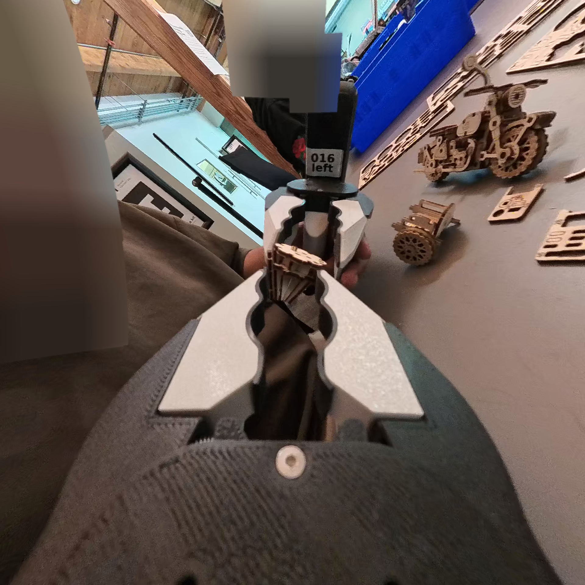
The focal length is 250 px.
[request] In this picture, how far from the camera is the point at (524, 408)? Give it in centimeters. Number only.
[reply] 11.0
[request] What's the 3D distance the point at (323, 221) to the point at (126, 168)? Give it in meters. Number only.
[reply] 0.772
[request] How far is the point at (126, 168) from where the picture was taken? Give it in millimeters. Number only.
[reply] 734
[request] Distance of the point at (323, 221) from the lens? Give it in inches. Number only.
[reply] 10.1
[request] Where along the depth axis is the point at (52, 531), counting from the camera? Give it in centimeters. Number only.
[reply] 4.4
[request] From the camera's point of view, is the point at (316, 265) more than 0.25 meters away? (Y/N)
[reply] N
